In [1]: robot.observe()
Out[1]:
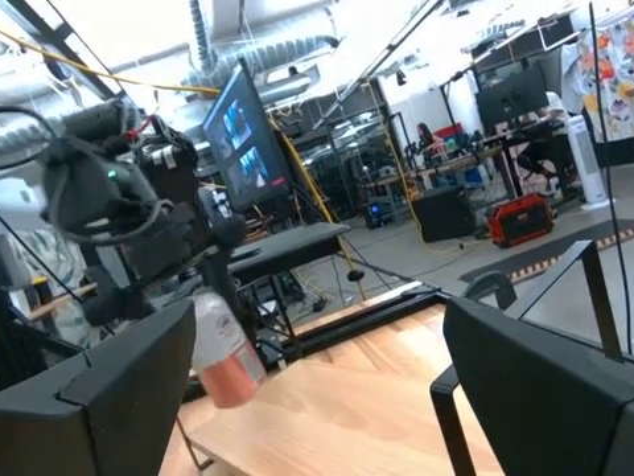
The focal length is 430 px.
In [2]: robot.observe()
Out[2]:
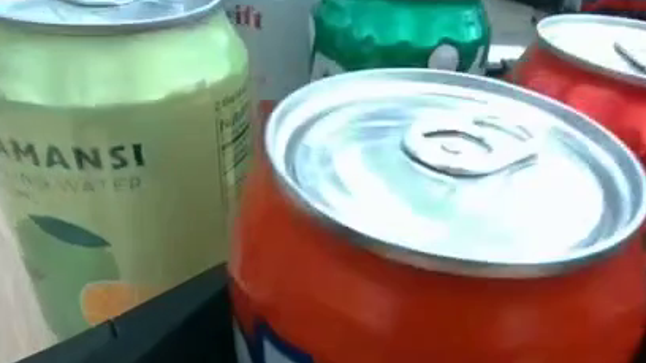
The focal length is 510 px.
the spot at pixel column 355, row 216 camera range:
0.06 m
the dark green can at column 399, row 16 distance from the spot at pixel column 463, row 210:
0.11 m
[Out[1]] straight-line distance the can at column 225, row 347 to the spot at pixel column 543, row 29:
5.53 m
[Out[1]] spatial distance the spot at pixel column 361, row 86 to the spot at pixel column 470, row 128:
1.37 m
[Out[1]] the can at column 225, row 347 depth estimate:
0.44 m
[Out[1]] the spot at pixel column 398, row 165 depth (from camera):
5.14 m
